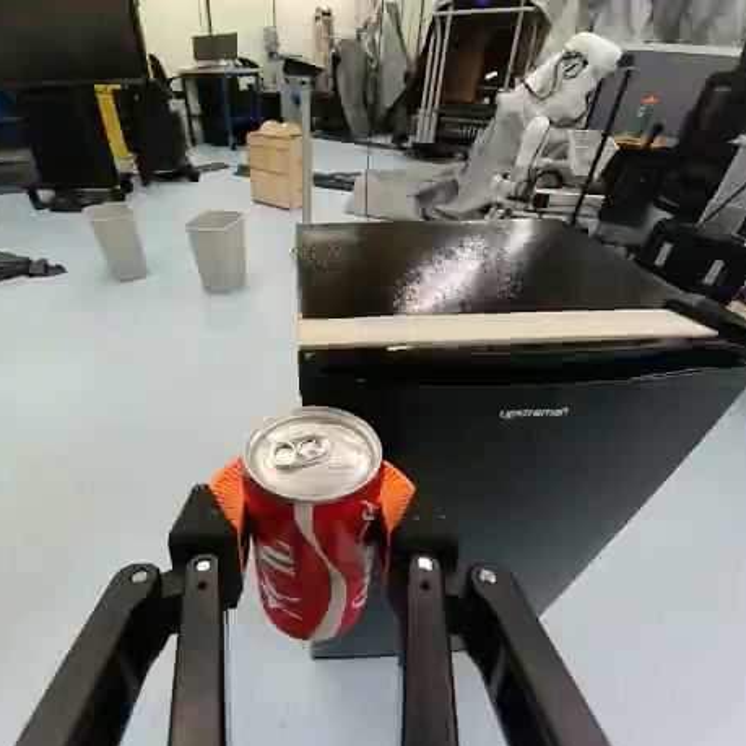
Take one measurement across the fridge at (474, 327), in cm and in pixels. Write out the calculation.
Real span ≈ 57.8 cm
Edges: (357, 223), (655, 489)
Span in pixels = √((655 - 357)² + (489 - 223)²) = 399 px
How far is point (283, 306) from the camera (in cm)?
218.3
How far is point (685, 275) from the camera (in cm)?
134.4
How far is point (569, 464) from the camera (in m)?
0.451
